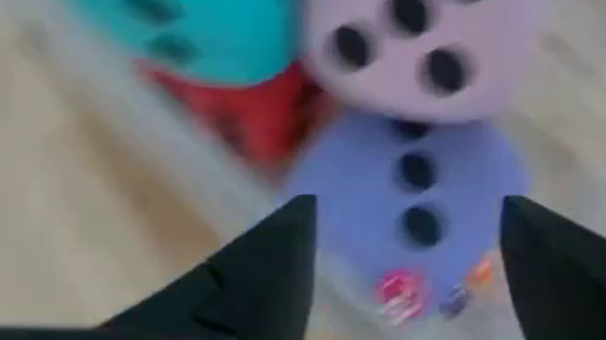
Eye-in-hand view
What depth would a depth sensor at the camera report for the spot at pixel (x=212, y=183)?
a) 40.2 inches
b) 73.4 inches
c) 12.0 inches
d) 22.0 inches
c
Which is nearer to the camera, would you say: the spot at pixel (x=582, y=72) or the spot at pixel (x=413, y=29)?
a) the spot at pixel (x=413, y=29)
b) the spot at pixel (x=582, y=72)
a
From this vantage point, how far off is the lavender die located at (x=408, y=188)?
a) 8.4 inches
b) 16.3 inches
a
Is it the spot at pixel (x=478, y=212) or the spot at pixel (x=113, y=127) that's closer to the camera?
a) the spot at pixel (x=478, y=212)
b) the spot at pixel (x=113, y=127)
a
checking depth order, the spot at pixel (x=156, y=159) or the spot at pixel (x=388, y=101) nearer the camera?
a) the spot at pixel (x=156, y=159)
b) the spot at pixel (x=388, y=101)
b
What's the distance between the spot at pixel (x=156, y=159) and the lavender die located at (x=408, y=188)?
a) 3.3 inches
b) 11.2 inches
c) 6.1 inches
c
